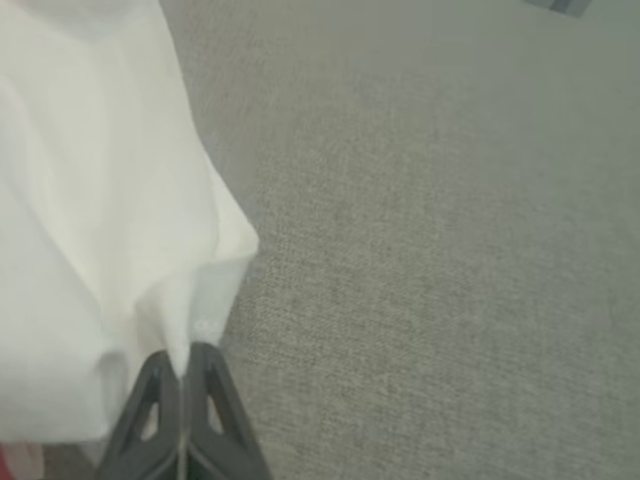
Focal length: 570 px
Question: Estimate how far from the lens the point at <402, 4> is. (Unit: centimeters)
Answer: roughly 29.1 centimeters

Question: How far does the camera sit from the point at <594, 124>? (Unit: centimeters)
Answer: roughly 26.0 centimeters

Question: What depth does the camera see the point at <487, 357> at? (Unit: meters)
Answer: roughly 0.154 meters

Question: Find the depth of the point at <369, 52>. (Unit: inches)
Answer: roughly 9.7 inches

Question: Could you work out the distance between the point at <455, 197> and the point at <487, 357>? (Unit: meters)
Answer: roughly 0.058 meters

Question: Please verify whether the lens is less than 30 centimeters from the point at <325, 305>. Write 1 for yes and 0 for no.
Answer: 1

